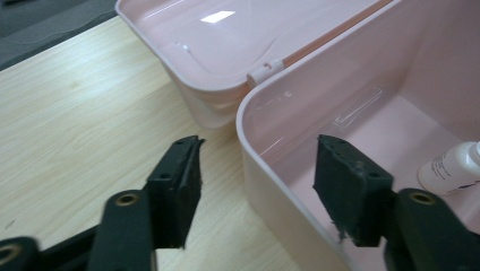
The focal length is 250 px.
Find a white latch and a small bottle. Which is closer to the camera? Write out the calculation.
White latch: at (272, 67), depth ≈ 13.5 cm
Small bottle: at (448, 174), depth ≈ 19.5 cm
Depths: 13.5 < 19.5
Closer: white latch
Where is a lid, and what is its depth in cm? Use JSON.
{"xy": [182, 27], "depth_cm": 20.3}
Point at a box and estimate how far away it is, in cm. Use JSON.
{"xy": [380, 92], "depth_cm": 27.5}
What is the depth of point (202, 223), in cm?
21.6
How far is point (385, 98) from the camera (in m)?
0.271
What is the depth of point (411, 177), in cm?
22.9
